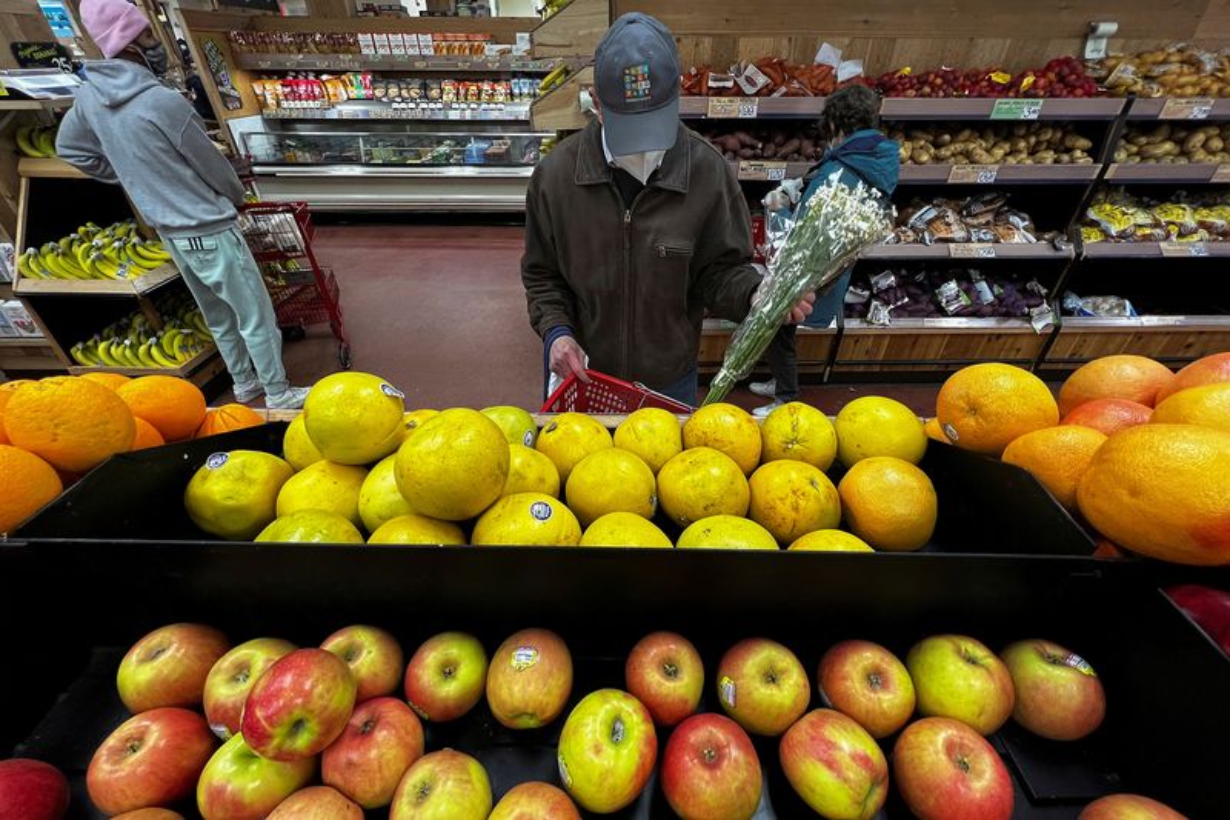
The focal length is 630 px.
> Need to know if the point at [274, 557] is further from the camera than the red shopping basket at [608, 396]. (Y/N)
N
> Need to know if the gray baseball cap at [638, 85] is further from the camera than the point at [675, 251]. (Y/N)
N
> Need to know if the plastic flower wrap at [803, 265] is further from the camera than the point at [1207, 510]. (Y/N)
Y
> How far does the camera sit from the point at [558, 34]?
173.1 cm
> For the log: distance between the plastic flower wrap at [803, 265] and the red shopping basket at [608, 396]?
43.6 cm
